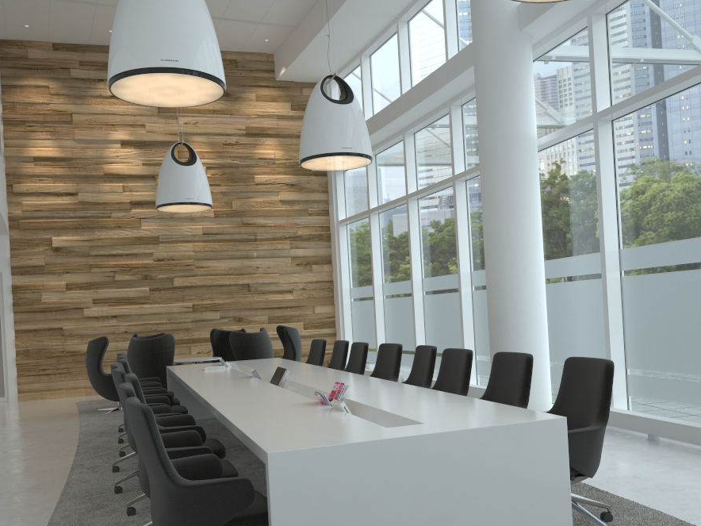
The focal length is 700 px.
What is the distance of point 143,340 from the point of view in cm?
961

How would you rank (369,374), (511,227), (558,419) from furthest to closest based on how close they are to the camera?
(369,374) → (511,227) → (558,419)

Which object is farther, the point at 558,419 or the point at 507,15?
the point at 507,15

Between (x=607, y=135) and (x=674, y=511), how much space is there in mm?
4232

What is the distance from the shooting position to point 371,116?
13359 millimetres

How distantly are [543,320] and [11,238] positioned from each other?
33.0 ft

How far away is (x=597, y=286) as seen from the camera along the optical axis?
24.7ft

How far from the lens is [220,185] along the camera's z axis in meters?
14.3

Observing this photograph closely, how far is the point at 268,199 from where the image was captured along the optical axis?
14.6m

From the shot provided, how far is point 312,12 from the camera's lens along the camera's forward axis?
12.7 meters

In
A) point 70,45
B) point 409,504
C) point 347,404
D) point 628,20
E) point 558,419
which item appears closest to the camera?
point 409,504

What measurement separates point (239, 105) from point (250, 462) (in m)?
9.77

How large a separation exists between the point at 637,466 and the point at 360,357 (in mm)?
3164

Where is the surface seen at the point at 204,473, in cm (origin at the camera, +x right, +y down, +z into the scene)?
(-74, 107, 351)

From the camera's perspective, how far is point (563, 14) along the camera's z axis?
7.51 meters

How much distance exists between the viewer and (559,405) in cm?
419

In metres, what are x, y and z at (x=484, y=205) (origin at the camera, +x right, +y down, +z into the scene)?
(1.51, -0.64, 7.99)

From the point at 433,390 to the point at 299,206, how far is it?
10.2 meters

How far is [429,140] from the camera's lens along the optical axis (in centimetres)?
1133

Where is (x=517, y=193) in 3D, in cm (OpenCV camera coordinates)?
(183, -76, 774)

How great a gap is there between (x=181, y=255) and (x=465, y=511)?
1149 centimetres

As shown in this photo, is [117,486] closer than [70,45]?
Yes
